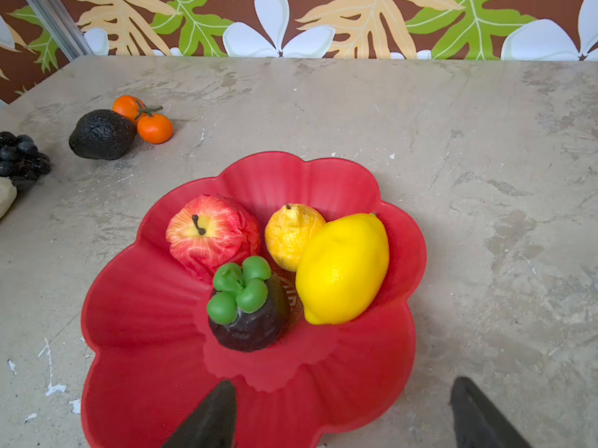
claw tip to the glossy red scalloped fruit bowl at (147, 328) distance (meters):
0.22
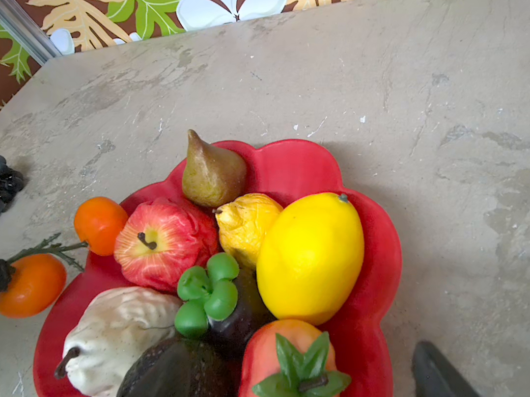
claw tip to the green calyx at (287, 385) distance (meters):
0.08
